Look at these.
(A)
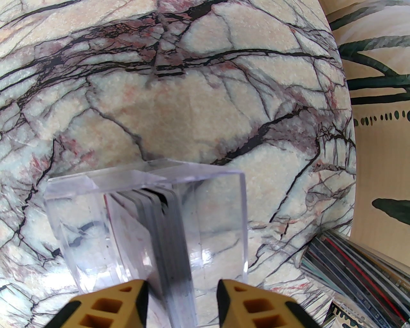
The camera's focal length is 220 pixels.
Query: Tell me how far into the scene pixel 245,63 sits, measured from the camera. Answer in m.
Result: about 0.155 m
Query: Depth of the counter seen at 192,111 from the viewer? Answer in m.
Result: about 0.150 m
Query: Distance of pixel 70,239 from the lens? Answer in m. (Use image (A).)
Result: about 0.140 m
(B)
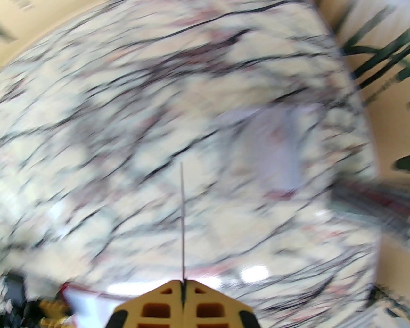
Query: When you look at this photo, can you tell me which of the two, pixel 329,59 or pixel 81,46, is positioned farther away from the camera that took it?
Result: pixel 81,46
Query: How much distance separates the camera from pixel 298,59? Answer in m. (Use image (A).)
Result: about 0.166 m
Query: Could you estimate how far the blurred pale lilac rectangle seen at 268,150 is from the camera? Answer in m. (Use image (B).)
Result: about 0.259 m
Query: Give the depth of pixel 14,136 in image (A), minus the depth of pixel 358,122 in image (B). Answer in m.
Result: -0.119 m
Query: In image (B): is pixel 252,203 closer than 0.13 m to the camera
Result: no
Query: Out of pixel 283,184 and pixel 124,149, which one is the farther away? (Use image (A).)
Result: pixel 283,184
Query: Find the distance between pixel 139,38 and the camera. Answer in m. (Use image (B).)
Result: about 0.291 m
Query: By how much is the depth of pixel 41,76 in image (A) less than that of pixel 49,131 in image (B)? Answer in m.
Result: 0.184 m
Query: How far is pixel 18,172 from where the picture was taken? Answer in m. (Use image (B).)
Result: about 0.312 m
